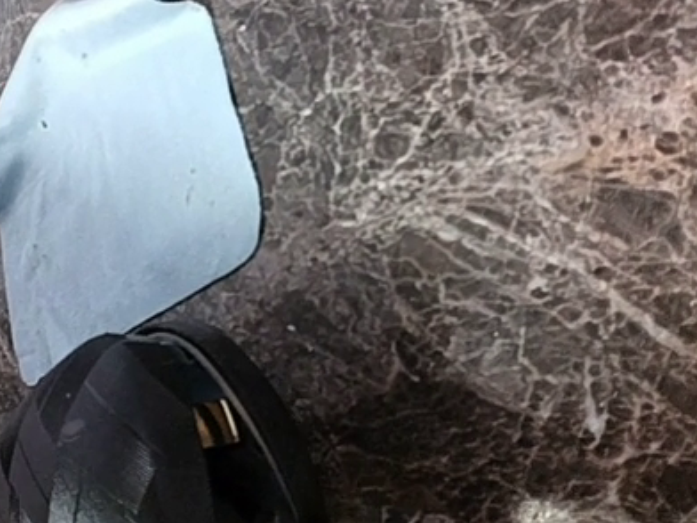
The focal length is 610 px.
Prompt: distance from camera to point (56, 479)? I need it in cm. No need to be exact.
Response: Approximately 9 cm.

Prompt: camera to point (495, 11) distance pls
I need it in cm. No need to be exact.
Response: It's about 10 cm away.

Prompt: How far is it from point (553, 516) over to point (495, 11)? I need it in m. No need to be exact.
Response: Looks like 0.09 m.

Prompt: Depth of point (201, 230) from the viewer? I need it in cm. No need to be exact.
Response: Estimated at 15 cm.

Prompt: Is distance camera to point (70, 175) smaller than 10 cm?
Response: No.

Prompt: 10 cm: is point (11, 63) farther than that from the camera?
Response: Yes.

